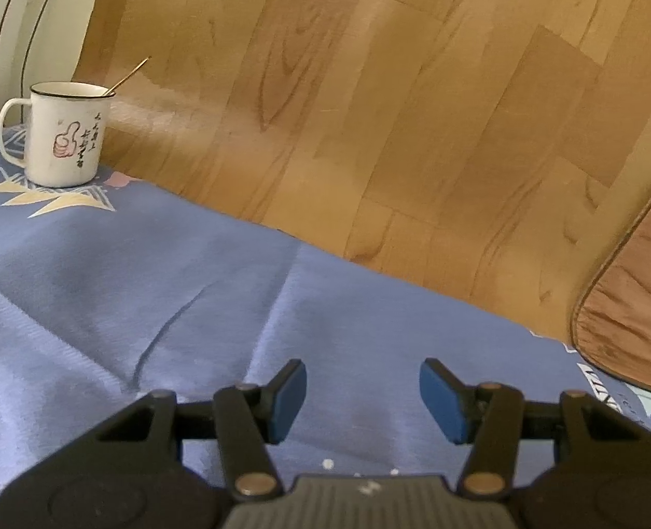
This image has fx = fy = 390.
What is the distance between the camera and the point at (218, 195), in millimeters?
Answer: Close to 382mm.
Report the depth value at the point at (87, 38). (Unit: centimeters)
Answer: Its depth is about 35.8cm.
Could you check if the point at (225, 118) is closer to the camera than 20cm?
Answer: no
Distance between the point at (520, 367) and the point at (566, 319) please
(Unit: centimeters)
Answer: They're about 19.3cm apart.
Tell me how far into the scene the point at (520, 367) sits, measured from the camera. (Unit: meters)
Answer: The point at (520, 367) sits about 0.300m away.
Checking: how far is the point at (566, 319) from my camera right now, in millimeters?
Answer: It's about 428mm away.
